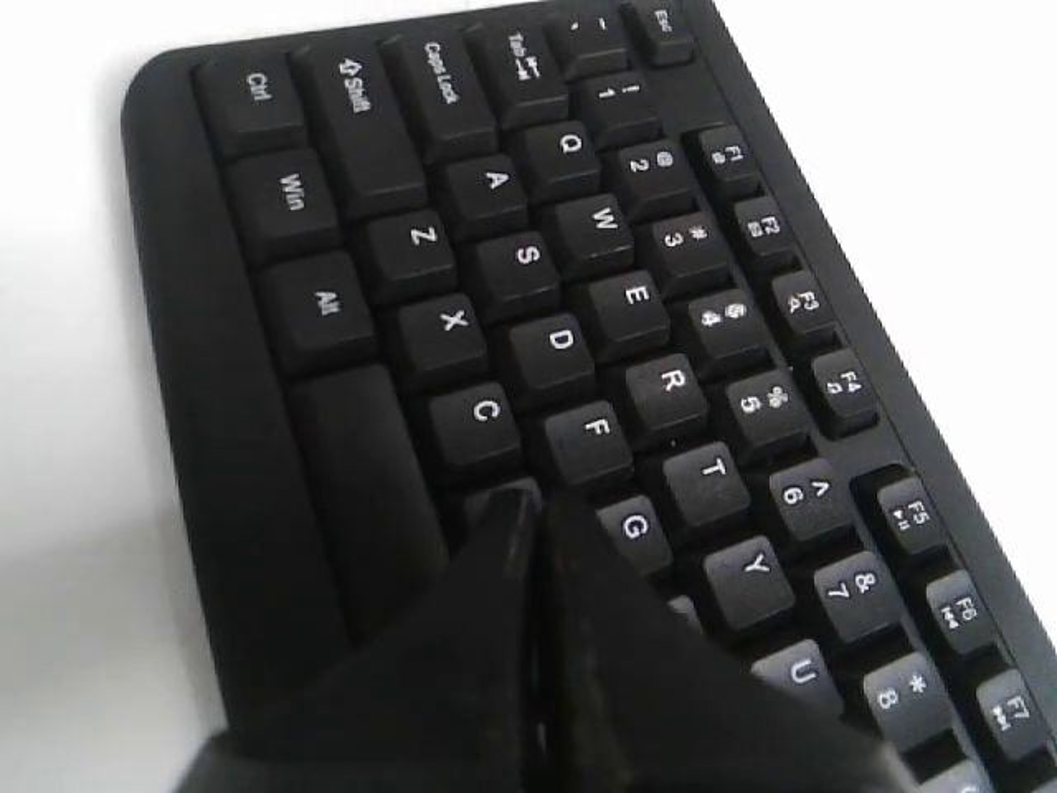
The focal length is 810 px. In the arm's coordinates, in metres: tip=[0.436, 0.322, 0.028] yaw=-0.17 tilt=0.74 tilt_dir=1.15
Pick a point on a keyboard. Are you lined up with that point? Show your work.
Keyboard: at (464, 256)
Spot straight below the gripper: (507, 602)
Error right in the picture: about -0.009 m
Error up in the picture: about 0.066 m
Picture right, in the arm's axes = (cos(yaw), sin(yaw)) = (cos(-0.17), sin(-0.17)) = (0.986, -0.169)
Picture up, in the arm's axes = (-sin(yaw), cos(yaw)) = (0.169, 0.986)
Move = error right * picture right + error up * picture up = -0.009 * (0.986, -0.169) + 0.066 * (0.169, 0.986) = (0.002, 0.067) m
Target = tip + move = (0.436, 0.322) + (0.002, 0.067) = (0.438, 0.389) m
Distance to move = sqrt(0.002^2 + 0.067^2) = 0.067 m
Lined up (within 0.02 m)? 0.067 >= 0.02, so no
